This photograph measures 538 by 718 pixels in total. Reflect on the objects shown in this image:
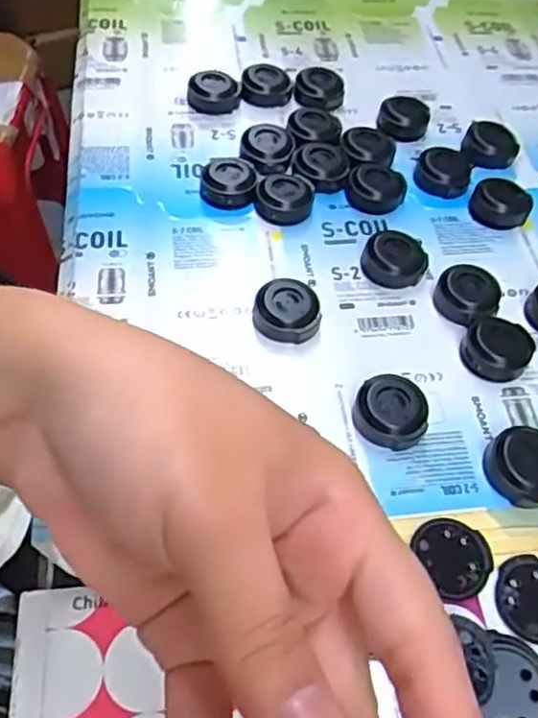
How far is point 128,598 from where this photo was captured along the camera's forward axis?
159 millimetres

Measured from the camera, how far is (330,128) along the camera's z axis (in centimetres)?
37.7

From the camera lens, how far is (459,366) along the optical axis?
30.2 centimetres

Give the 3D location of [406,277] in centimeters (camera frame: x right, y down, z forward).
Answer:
(6.7, -4.0, 32.7)

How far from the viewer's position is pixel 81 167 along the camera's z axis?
36.5cm

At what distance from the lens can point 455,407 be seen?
0.291 m

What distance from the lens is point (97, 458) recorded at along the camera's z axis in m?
0.138

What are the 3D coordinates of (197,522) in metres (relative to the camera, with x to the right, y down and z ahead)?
(-0.013, 0.030, 0.128)

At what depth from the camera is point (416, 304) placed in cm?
32.2

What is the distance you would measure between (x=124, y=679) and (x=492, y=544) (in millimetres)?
140

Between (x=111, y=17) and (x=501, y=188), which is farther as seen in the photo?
(x=111, y=17)

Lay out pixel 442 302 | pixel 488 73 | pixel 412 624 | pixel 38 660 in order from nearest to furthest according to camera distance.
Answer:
pixel 412 624 < pixel 38 660 < pixel 442 302 < pixel 488 73

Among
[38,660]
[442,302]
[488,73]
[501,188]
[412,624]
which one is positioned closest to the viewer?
[412,624]

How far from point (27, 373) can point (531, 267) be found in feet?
0.881

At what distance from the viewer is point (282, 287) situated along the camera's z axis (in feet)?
1.016

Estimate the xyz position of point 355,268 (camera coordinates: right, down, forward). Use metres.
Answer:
(0.043, -0.045, 0.334)

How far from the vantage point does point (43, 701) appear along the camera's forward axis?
0.221m

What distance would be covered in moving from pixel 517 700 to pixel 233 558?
0.492 ft

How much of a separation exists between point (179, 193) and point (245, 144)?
47 mm

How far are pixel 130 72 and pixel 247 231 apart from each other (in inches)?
6.01

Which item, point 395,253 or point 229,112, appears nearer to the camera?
point 395,253

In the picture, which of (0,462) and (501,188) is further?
(501,188)

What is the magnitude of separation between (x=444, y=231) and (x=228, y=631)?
27.4 cm
